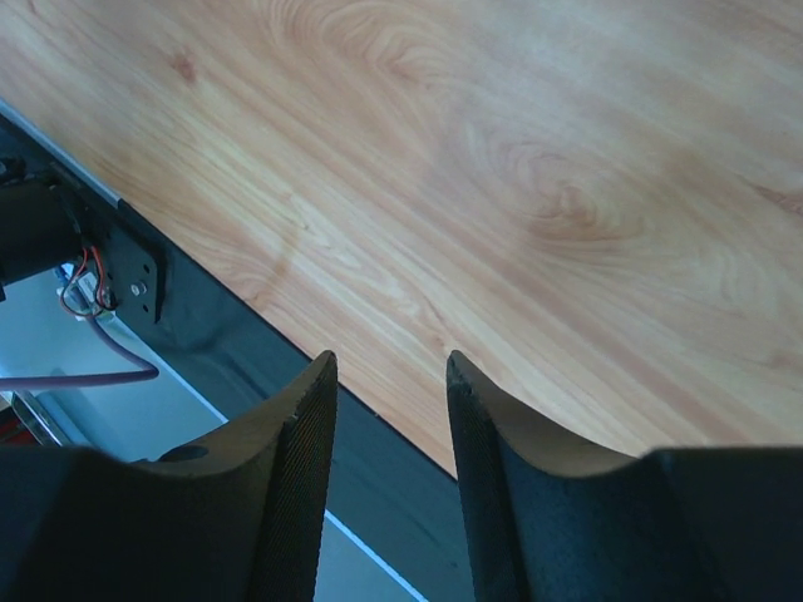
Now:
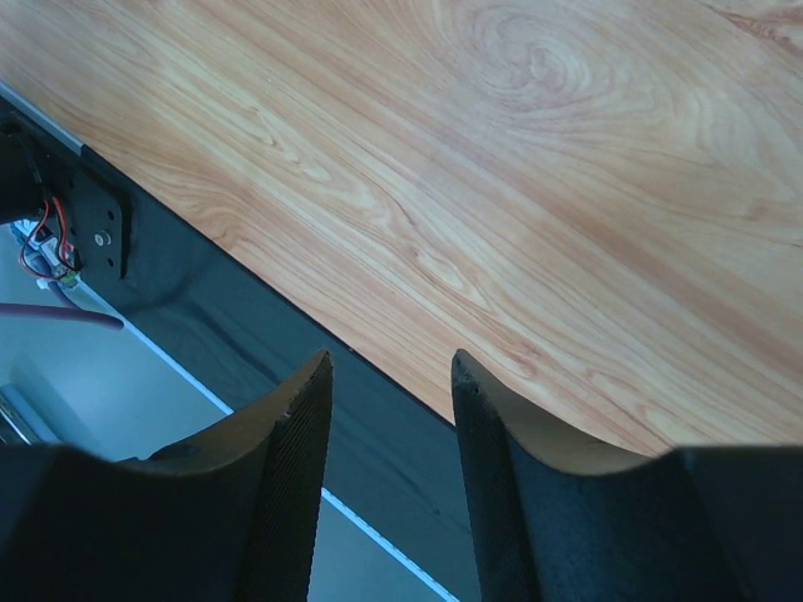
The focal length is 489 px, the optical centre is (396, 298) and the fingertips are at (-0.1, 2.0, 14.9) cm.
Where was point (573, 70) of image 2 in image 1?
[603, 211]
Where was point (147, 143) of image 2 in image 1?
[182, 207]
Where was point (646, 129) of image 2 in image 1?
[672, 273]
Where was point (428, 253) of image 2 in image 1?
[453, 346]
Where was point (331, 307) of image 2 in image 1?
[357, 375]
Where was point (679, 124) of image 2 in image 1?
[704, 274]
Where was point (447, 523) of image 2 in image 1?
[463, 576]
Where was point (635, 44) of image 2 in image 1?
[665, 198]
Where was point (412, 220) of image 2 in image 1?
[439, 315]
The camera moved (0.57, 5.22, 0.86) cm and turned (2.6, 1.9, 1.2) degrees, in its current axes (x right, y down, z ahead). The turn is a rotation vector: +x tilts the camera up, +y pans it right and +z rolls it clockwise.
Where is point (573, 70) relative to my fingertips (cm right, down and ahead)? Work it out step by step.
In image 1: (603, 211)
Lens distortion: small
Without the rotation = (603, 211) rotated by (-2.6, -1.9, -1.2) degrees = (581, 231)
Shift in y = 231 - 70 = 161 px
Pixels from centre = 231 - 298 = -67 px
Depth = (focal length * move down - pixels from centre * move ahead) / shift = (489 * 5.22 - (-67) * 0.86) / 161 = (2552.58 - (-57.62)) / 161 = 2610.2 / 161 = 16.2 cm
Right of the camera ~ 5.9 cm
Down from the camera ~ -7.7 cm
Offset = (right, down, depth) - fingertips = (5.9, -7.7, 16.2) - (-0.1, 2.0, 14.9) = (6.0, -9.7, 1.3) cm
Between the fingers? no
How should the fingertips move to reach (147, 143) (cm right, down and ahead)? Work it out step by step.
In image 1: (182, 207)
Lens distortion: small
Without the rotation = (182, 207) rotated by (-2.6, -1.9, -1.2) degrees = (162, 233)
Shift in y = 233 - 143 = 90 px
Pixels from centre = 233 - 298 = -65 px
Depth = (focal length * move down - pixels from centre * move ahead) / shift = (489 * 5.22 - (-65) * 0.86) / 90 = (2552.58 - (-55.9)) / 90 = 2608.48 / 90 = 29.0 cm
Right of the camera ~ -15.0 cm
Down from the camera ~ -9.4 cm
Offset = (right, down, depth) - fingertips = (-15.0, -9.4, 29.0) - (-0.1, 2.0, 14.9) = (-14.9, -11.4, 14.1) cm
Between the fingers? no
